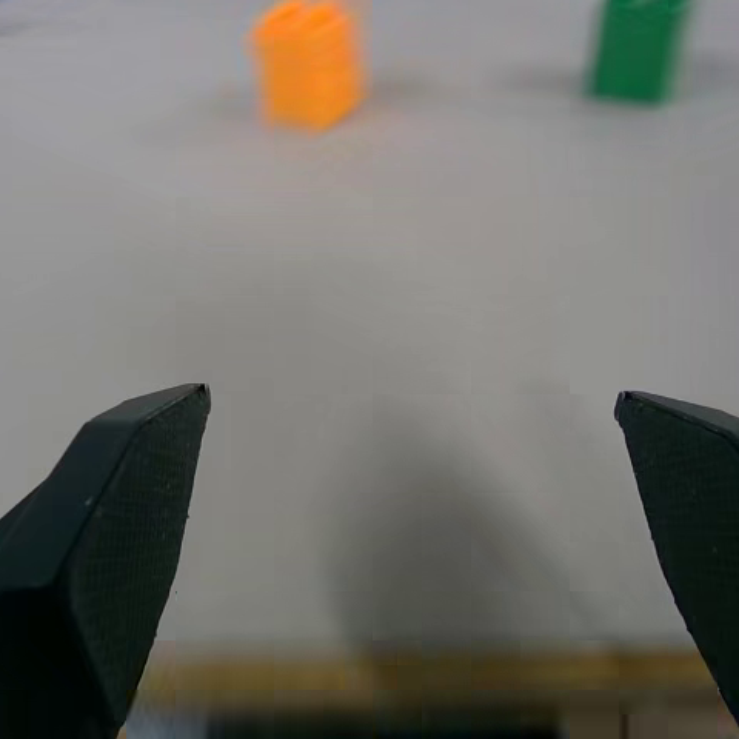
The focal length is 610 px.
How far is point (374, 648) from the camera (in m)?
0.11
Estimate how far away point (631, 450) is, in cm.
10.0
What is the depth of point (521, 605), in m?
0.11
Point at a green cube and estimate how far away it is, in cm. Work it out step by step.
Pixel: (641, 39)
Opposite edges: (599, 40), (679, 55)
Size in pixels = √((679 − 599)² + (55 − 40)²) = 81 px
Actual size ≈ 3.3 cm
Depth = focal length × actual size ÷ size in pixels = 610 × 3.3 ÷ 81 = 24.9 cm
